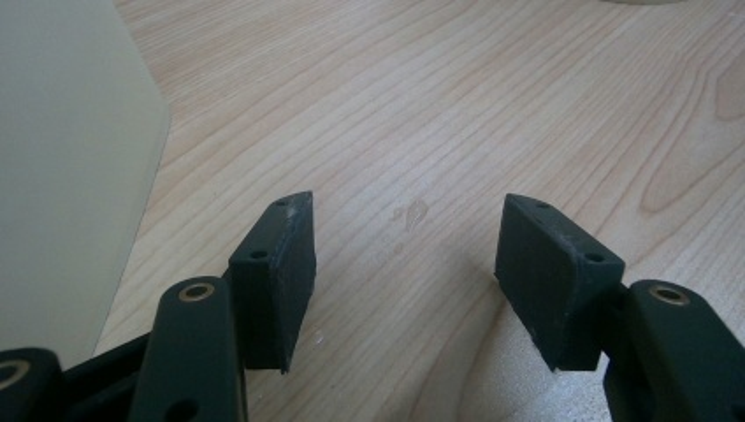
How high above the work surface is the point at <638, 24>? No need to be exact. 0 mm.
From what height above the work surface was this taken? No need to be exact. 104 mm.
